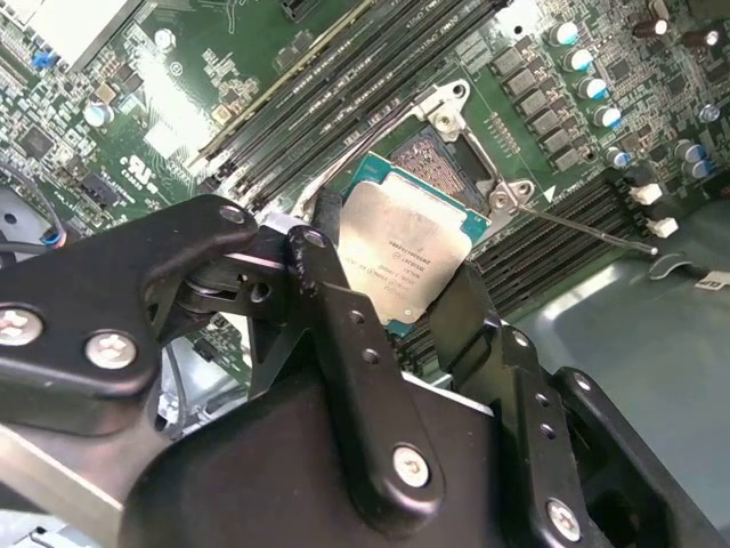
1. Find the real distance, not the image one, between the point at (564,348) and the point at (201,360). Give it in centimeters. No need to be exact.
21 centimeters
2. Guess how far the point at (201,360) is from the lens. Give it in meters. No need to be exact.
That's 0.28 meters.
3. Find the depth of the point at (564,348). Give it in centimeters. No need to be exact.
It's 22 centimeters away.
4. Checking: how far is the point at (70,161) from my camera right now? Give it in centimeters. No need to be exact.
Approximately 21 centimeters.
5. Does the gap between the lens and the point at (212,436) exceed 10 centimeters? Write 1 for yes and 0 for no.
0
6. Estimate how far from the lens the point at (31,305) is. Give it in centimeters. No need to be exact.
About 6 centimeters.
